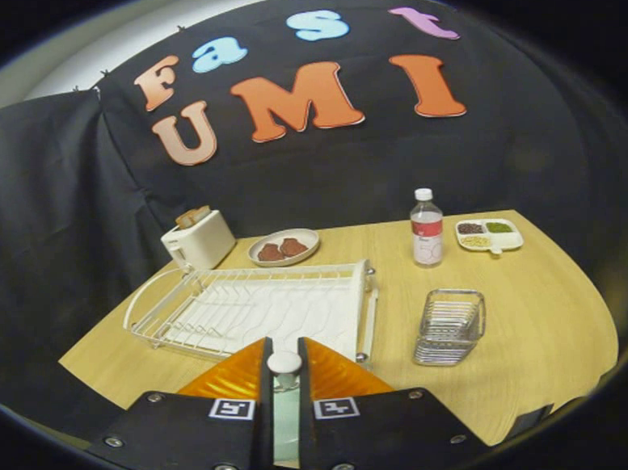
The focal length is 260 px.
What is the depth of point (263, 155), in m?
0.806
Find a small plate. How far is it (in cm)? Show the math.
Position in the image: (311, 237)
Opposite edges: (249, 256), (320, 240)
Span in the image = √((320 - 249)² + (256 - 240)²) = 73 px
Physical span ≈ 20.0 cm
Depth = focal length × physical span / span in the image = 260 × 20.0 / 73 = 71.2 cm
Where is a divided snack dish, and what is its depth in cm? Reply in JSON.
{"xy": [489, 233], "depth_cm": 47.3}
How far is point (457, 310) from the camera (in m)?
0.311
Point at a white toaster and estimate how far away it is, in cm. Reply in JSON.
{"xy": [197, 241], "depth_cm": 67.0}
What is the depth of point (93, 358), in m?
0.492
